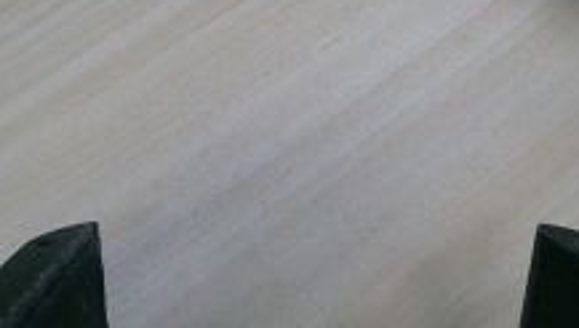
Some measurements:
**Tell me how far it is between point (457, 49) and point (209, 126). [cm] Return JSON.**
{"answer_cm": 7.0}

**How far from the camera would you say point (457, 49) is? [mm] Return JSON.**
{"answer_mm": 162}

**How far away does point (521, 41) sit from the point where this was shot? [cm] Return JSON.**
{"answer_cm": 16.4}

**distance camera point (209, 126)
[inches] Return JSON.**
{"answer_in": 5.9}

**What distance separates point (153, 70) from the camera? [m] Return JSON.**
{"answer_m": 0.157}

